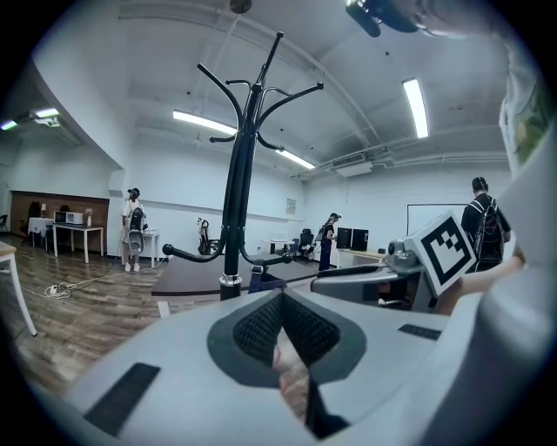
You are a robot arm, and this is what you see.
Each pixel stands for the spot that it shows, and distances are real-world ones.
1. Quick check: how far is point <361, 165> from point <232, 254>?
Approx. 350 cm.
2. Distance of point <232, 254> from the lens?
Approx. 28 cm.
3. What is the depth value of point <259, 215>?
Approx. 384 cm.
